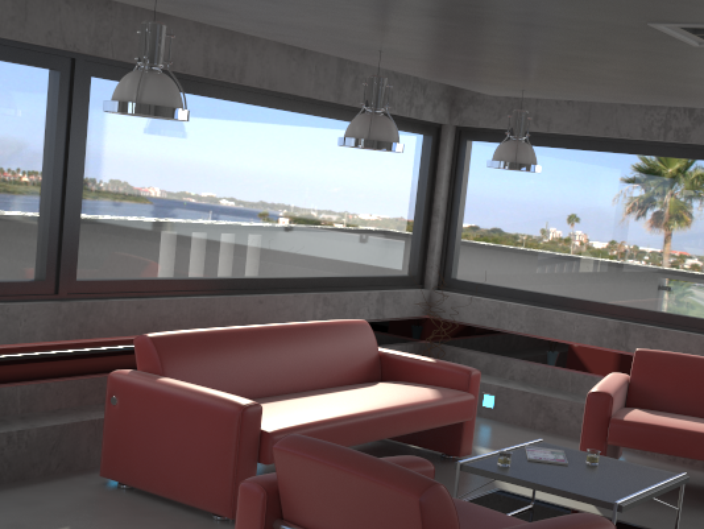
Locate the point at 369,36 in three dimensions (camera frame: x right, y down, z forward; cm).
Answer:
(9, -118, 617)

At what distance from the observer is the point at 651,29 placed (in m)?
4.83

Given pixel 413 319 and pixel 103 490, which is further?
pixel 413 319

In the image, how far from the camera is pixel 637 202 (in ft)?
31.8

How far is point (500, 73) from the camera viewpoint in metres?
7.30

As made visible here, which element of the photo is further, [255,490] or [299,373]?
[299,373]

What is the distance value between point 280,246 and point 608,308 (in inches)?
113

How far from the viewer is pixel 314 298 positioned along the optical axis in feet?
30.3

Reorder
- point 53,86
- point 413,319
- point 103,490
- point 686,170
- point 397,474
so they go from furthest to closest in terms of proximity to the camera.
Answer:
point 413,319
point 686,170
point 53,86
point 103,490
point 397,474

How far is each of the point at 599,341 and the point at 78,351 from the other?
4454 millimetres

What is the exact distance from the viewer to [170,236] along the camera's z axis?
8068 mm

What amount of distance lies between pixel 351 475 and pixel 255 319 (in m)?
4.48

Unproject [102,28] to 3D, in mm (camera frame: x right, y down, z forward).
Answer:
(-1496, -1411, 7168)

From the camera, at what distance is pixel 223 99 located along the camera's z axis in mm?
8318

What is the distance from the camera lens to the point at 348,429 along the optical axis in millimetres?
6823

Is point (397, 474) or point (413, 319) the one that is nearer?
point (397, 474)

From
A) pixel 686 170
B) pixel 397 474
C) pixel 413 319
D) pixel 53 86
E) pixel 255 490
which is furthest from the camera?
pixel 413 319

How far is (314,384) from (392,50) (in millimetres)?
2357

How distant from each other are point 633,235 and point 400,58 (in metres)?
3.47

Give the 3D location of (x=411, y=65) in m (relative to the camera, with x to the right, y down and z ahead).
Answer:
(0.38, -1.25, 7.43)

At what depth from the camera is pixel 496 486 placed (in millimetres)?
7615

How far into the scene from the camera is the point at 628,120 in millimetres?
9559

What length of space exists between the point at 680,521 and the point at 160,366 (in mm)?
3355
